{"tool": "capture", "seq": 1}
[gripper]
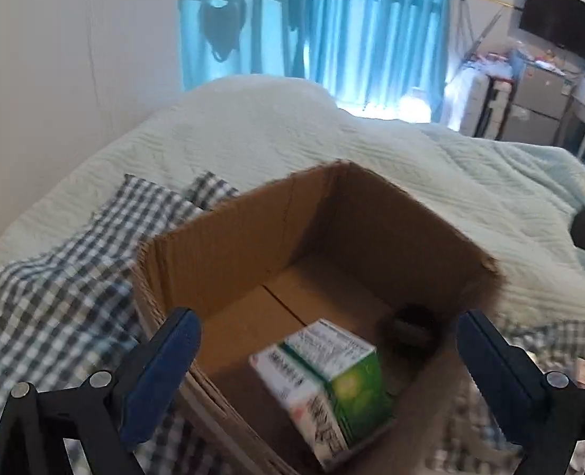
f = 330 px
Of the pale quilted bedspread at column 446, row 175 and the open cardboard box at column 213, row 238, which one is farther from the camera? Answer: pale quilted bedspread
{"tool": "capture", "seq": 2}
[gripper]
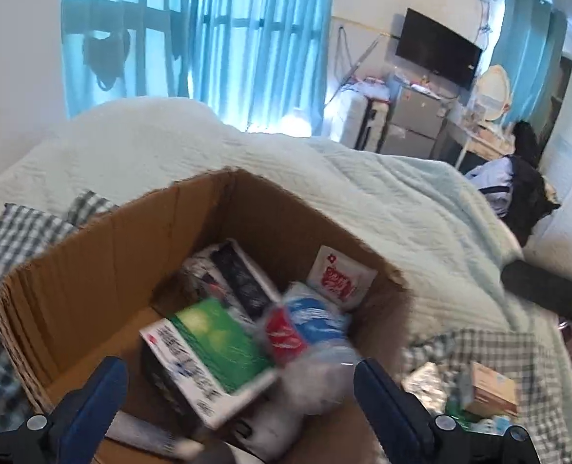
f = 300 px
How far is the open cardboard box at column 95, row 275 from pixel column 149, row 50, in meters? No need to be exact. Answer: 1.44
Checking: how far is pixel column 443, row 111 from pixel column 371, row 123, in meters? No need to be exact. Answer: 0.61
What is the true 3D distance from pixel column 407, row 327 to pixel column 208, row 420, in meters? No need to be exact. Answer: 0.17
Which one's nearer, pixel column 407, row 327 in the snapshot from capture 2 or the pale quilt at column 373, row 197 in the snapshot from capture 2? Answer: pixel column 407, row 327 in the snapshot from capture 2
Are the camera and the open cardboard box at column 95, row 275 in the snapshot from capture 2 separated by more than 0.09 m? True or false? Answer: true
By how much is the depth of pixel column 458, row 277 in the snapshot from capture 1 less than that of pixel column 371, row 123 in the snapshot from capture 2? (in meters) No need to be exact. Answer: 1.57
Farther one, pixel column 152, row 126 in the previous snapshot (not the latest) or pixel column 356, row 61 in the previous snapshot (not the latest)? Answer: pixel column 356, row 61 in the previous snapshot (not the latest)
